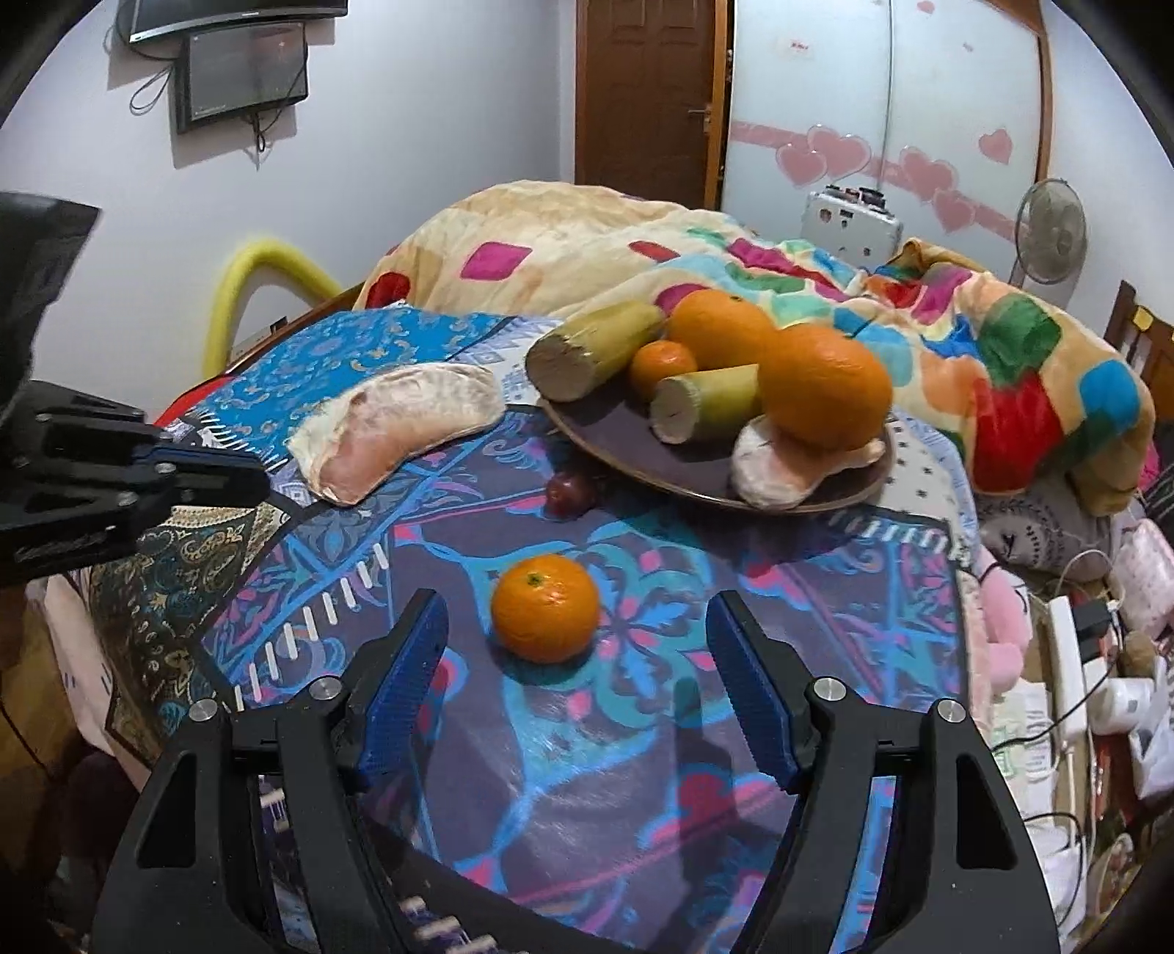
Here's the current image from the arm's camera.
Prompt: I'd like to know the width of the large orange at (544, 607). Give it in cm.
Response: 3.1 cm

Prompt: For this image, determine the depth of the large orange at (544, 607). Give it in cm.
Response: 12.1 cm

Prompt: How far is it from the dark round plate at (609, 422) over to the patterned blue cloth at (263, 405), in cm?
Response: 24.0 cm

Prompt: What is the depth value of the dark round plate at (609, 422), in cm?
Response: 22.4 cm

